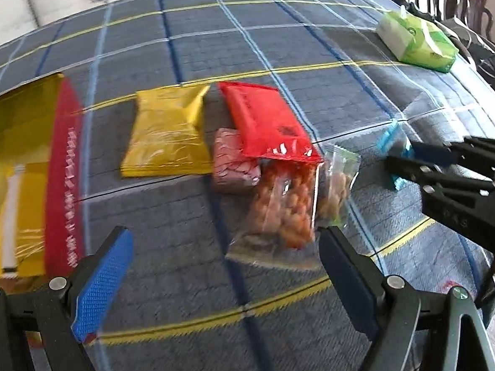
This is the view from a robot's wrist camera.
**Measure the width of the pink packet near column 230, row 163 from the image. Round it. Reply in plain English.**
3 centimeters, roughly.

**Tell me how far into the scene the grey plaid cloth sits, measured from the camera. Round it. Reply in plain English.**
I'd estimate 30 centimeters.

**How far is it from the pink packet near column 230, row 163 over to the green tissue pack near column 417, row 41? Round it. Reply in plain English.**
Best guess: 36 centimeters.

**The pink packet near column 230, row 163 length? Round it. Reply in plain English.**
Around 5 centimeters, longest side.

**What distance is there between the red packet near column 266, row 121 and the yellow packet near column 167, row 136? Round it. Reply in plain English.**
About 8 centimeters.

